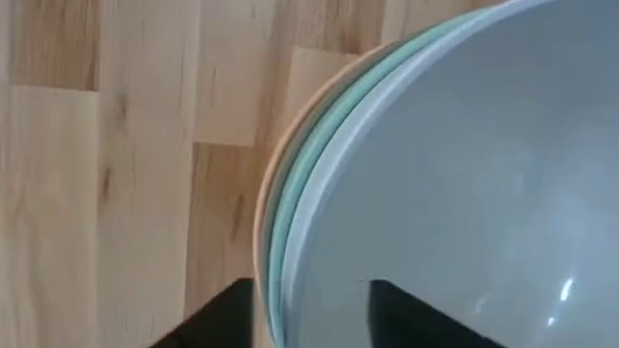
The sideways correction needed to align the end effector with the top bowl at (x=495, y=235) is 0.072 m to the right.
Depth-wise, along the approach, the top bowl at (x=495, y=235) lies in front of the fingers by 0.061 m.
